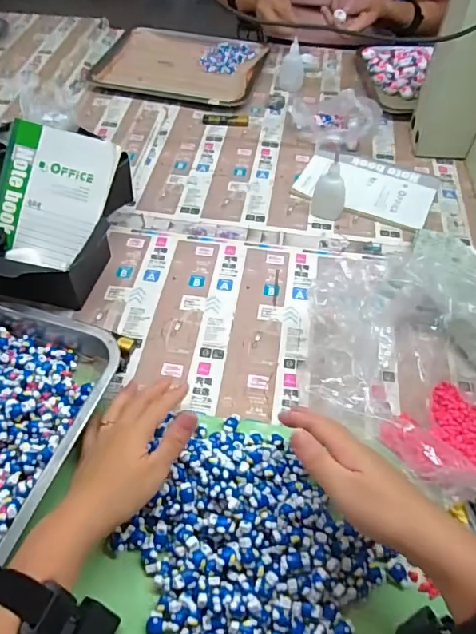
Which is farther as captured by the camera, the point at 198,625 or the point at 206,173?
the point at 206,173

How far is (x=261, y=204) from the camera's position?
0.707 meters

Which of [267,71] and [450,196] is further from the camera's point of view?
[267,71]

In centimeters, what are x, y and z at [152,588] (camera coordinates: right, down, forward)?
(-6.9, 22.2, 39.0)

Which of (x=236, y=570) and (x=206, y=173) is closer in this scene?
(x=236, y=570)

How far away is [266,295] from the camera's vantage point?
59.9 cm

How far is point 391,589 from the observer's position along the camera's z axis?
39.4cm

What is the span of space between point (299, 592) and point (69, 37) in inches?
42.87

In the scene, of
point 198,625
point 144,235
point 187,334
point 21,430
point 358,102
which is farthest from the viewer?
point 358,102

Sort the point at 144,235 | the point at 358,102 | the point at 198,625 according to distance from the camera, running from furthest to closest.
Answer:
1. the point at 358,102
2. the point at 144,235
3. the point at 198,625

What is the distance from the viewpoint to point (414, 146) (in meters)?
0.790

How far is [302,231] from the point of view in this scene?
675mm

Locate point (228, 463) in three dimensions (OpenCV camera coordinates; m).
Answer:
(-0.009, 0.132, 0.431)

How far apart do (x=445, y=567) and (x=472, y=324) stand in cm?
28.1

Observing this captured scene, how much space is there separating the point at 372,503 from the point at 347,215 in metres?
0.464

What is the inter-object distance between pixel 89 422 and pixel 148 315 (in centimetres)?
16.3

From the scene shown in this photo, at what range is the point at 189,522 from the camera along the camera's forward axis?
40.6 centimetres

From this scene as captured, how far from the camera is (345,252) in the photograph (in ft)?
2.139

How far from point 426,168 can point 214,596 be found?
680 millimetres

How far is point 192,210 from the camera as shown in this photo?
697 mm

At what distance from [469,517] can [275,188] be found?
1.672ft

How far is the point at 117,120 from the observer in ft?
2.773

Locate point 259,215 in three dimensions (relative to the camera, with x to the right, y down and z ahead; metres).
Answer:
(0.031, -0.146, 0.692)
